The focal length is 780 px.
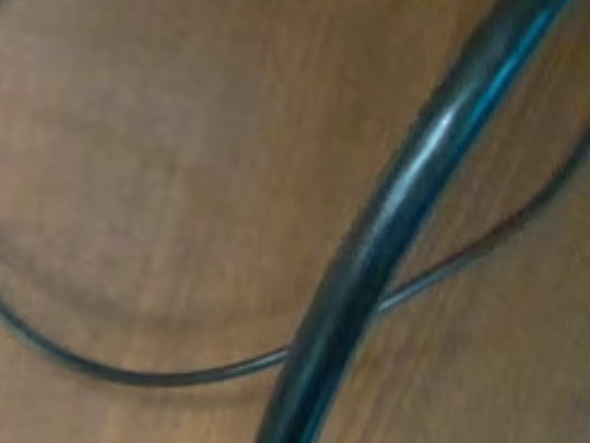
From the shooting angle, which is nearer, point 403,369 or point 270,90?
point 270,90

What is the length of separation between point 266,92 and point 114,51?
63mm

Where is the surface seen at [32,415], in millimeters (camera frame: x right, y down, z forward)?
(-104, 77, 300)

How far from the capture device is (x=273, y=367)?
1.105 feet

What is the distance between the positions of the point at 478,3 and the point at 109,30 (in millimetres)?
165

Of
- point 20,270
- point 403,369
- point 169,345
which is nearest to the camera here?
point 20,270

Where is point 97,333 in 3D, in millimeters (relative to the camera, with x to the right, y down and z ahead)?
(-79, 45, 308)

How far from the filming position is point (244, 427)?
1.096ft

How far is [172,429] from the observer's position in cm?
32.2

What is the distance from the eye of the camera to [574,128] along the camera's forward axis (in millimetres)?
387

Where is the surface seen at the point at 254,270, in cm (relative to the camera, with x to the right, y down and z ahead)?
(-1.8, 2.1, 33.1)

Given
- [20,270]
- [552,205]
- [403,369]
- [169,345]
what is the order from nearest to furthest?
[20,270] < [169,345] < [403,369] < [552,205]

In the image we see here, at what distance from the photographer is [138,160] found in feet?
1.015

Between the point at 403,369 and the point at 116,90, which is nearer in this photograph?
the point at 116,90

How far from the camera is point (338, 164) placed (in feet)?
1.121

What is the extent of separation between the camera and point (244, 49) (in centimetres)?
32.2

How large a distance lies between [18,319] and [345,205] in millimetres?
144

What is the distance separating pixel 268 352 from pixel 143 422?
61mm

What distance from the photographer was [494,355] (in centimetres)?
38.1

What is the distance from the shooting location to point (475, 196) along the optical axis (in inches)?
14.54

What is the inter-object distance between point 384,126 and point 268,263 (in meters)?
0.079

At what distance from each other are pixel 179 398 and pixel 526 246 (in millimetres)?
182

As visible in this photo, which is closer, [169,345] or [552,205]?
[169,345]
